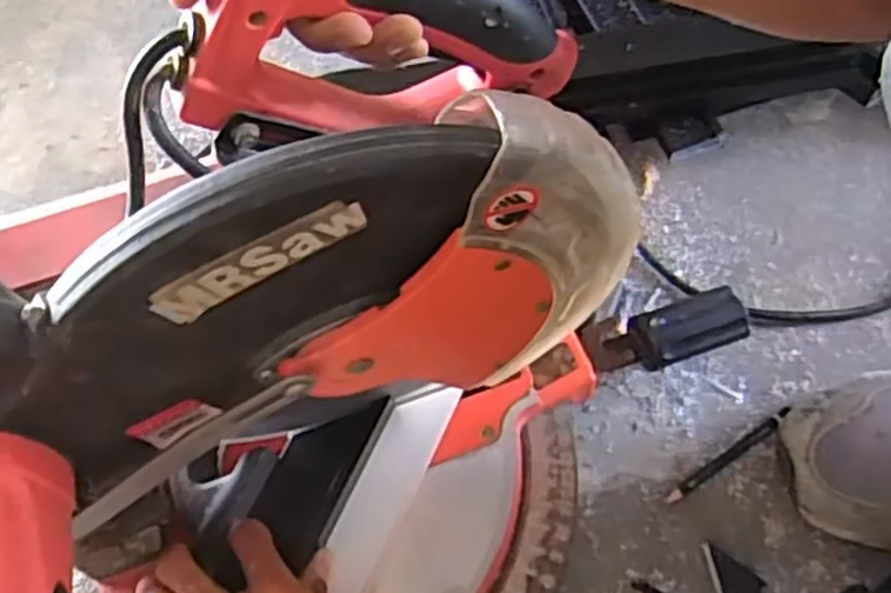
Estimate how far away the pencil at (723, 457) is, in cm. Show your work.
Opposite edges: (668, 501), (788, 413)
Actual span parallel to the image plane: about 10.2 cm
Apparent span = sqrt((788 - 668)^2 + (501 - 413)^2) = 149 px
Focal length: about 850 px
Depth = focal length * actual span / apparent span = 850 * 10.2 / 149 = 58.2 cm
